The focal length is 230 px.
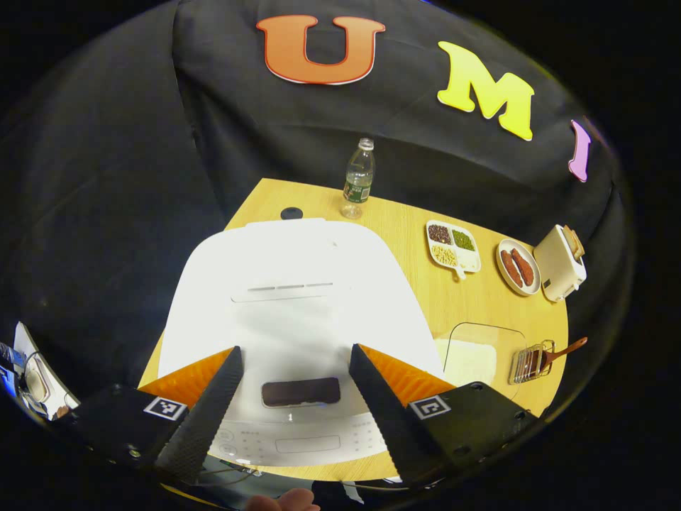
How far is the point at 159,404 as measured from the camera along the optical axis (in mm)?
50

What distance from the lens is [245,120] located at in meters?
0.478

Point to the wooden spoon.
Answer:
(573, 346)

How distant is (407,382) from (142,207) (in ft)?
2.403

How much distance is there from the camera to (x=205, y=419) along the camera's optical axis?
0.202ft

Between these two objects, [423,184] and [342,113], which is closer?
[342,113]

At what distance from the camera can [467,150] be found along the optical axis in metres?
0.503

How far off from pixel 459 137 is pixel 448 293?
46.4 centimetres

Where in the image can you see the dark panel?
(301, 392)

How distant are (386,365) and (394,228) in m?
0.450

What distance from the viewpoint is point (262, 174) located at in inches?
24.51

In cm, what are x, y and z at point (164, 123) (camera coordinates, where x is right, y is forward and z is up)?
(-45.0, 36.7, 41.7)

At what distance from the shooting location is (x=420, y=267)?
0.467 m

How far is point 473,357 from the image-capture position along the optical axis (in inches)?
12.22

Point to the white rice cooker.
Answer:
(290, 298)

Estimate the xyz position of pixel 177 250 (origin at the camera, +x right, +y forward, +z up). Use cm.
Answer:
(-56.4, 64.3, 2.1)

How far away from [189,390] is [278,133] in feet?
2.105

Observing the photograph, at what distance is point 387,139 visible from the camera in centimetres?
52.1

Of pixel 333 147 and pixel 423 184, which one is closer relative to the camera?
pixel 333 147

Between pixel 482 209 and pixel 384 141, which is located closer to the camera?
pixel 384 141
